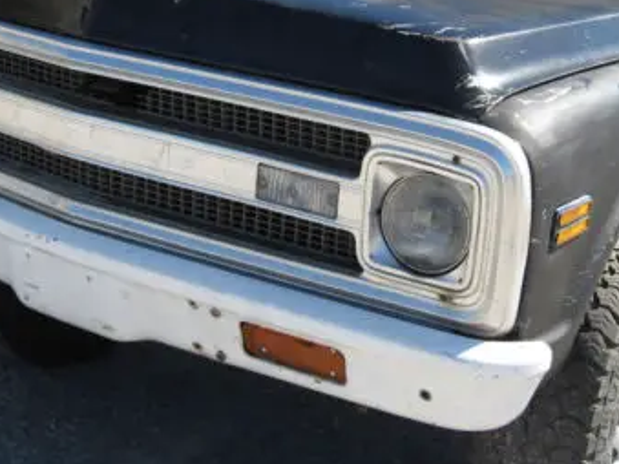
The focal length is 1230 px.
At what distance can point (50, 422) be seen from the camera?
146 inches

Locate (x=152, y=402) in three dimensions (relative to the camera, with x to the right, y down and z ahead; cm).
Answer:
(-49, 53, 387)

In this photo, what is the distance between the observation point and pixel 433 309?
2328mm

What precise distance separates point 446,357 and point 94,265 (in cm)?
81

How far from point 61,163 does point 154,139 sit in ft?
1.17

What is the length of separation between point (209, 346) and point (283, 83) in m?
0.56

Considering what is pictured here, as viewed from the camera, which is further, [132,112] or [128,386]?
[128,386]

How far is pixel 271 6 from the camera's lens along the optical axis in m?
2.50

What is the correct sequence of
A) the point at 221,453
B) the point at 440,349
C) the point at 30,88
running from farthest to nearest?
the point at 221,453, the point at 30,88, the point at 440,349

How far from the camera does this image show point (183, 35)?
2565mm

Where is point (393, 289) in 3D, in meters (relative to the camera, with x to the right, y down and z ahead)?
(0.16, 0.11, 2.36)

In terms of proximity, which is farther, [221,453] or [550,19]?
[221,453]

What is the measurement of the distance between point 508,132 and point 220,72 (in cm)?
62

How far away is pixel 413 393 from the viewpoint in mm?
2327

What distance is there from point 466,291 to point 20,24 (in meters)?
1.26

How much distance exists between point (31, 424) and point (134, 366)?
20.6 inches

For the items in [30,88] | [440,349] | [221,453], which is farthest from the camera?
[221,453]

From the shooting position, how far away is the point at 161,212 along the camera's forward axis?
104 inches

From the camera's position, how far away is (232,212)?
257 centimetres

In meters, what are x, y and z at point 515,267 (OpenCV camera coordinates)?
(0.38, 0.07, 2.25)

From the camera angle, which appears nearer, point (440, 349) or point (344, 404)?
point (440, 349)

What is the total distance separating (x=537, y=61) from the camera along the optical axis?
2.46m

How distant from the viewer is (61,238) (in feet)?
8.82
